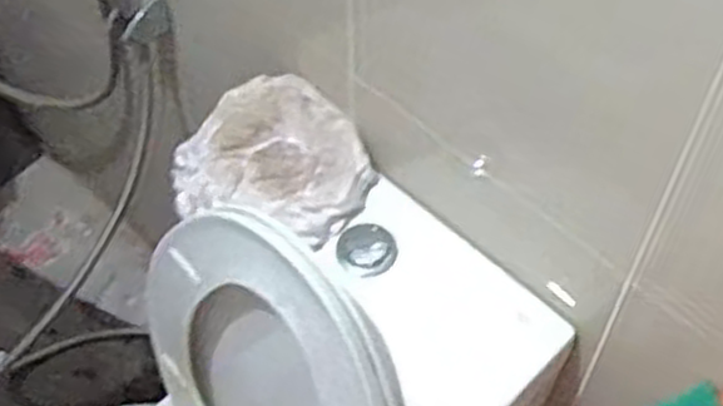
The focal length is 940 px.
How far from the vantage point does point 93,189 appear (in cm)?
172.7

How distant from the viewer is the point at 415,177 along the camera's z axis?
864 mm

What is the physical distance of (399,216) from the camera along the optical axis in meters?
0.856

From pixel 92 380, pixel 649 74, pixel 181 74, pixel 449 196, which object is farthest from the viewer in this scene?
pixel 92 380

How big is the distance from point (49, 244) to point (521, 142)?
0.996 metres

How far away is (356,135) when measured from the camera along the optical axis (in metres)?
0.870

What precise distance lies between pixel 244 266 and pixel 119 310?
34.56 inches

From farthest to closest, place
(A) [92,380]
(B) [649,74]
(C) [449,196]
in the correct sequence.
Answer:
(A) [92,380] → (C) [449,196] → (B) [649,74]

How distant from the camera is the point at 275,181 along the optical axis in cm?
86.1

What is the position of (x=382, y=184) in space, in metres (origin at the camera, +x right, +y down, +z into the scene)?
(0.020, -0.017, 0.862)

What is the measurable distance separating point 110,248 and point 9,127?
277 mm

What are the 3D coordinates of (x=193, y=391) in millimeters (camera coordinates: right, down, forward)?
(-176, 198, 987)

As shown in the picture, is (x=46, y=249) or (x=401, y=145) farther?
(x=46, y=249)

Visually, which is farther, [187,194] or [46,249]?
[46,249]

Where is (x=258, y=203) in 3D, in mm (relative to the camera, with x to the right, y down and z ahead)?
(-92, 1, 849)

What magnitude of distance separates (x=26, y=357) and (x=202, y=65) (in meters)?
0.557

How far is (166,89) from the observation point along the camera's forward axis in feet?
3.620

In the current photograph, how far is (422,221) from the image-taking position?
85.4 centimetres

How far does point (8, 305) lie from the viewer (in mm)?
1419

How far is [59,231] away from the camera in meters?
1.669

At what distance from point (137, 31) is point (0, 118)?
0.678 metres

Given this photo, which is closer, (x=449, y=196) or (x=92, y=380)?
(x=449, y=196)

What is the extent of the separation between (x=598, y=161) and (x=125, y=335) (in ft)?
3.075
